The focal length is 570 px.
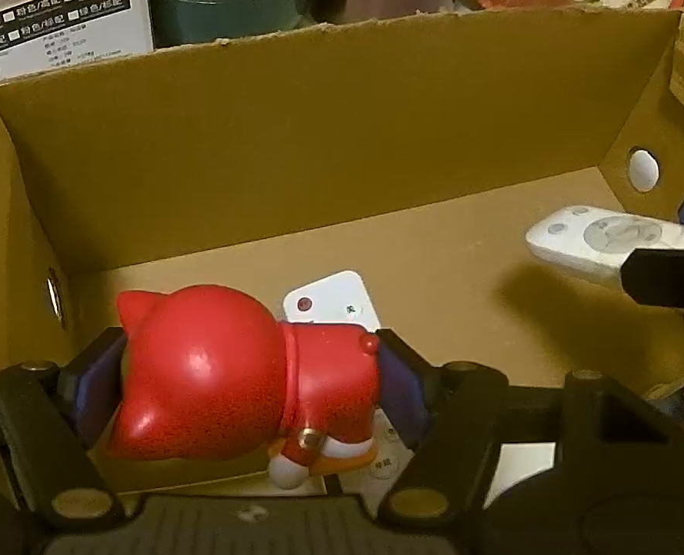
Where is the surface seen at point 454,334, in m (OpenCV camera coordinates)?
(0.056, 0.029, 0.279)

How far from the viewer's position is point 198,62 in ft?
0.586

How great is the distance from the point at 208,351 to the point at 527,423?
0.066 meters

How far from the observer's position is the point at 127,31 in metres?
0.288

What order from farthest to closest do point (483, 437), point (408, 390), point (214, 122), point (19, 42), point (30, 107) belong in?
point (19, 42) → point (214, 122) → point (30, 107) → point (408, 390) → point (483, 437)

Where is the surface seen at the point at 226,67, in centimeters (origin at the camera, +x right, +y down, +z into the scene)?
(-3.9, -7.2, 18.5)

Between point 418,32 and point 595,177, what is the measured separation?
0.652ft

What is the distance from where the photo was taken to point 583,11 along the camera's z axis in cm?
21.9

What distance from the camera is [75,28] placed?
266mm

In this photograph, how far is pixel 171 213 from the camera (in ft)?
0.803

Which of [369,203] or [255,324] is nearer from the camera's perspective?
[255,324]

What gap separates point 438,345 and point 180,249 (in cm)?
13.4

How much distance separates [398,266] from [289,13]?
0.182 m

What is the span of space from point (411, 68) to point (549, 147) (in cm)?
12.9

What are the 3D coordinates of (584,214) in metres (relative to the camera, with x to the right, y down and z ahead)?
(0.098, -0.022, 0.214)

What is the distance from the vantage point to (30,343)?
0.160m

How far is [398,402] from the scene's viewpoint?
0.123 meters

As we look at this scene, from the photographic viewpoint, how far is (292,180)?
25.3cm

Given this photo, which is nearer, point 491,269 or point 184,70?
point 184,70

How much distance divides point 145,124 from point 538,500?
18.1 centimetres

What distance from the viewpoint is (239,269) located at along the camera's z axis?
279mm

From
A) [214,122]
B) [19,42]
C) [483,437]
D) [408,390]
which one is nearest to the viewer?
[483,437]

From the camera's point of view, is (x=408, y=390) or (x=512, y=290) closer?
(x=408, y=390)
